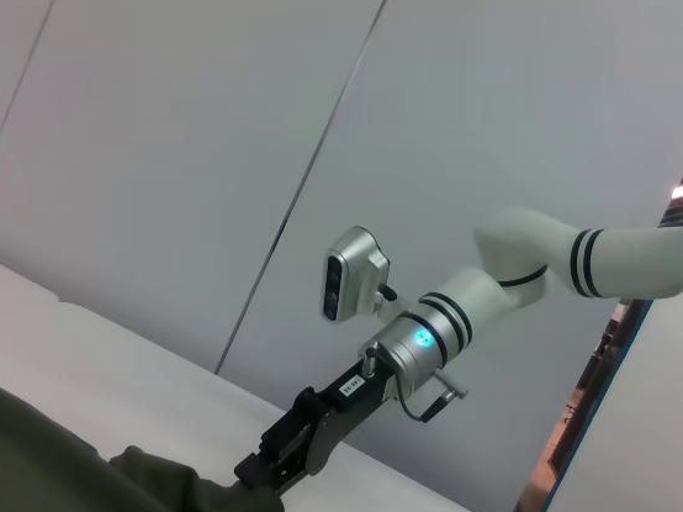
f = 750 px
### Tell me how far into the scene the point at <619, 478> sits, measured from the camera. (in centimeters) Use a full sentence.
From the viewpoint of this photo, the point at <619, 478> is 217.6 cm away.

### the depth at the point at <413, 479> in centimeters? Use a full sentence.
In camera coordinates, the point at <413, 479> has a depth of 84.5 cm.

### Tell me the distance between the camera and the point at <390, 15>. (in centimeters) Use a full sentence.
Looking through the camera, the point at <390, 15> is about 83.6 cm away.

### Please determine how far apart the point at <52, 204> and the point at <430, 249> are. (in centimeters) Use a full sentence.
The point at <52, 204> and the point at <430, 249> are 45.7 cm apart.

